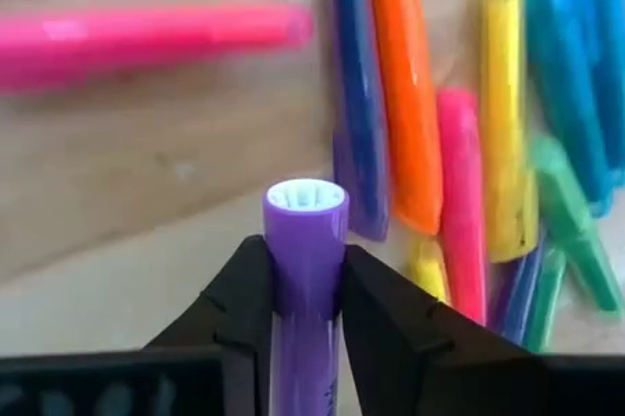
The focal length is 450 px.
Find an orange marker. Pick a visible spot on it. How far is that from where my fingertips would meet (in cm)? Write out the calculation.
Where the fingertips would meet: pixel (311, 262), depth: about 11.0 cm
Orange marker: pixel (415, 159), depth: about 12.3 cm
Ahead = object depth - fingertip depth = 12.3 - 11.0 = 1.3 cm
Right of the fingertips: about 3.0 cm
Down from the fingertips: about -2.6 cm
Total distance = sqrt(ahead^2 + right^2 + down^2) = sqrt(1.3^2 + 3.0^2 + (-2.6)^2) = 4.2 cm
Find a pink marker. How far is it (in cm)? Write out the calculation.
Location: (35, 52)
Edge pixels: (101, 10), (108, 71)
Apparent size = sqrt((108 - 101)^2 + (71 - 10)^2) = 61 px
True size: about 1.4 cm
Depth = focal length * true size / apparent size = 450 * 1.4 / 61 = 10.3 cm
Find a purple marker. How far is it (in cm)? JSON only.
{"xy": [304, 202], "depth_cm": 9.3}
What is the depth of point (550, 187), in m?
0.137
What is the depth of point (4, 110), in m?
0.106
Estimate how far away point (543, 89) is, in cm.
13.1
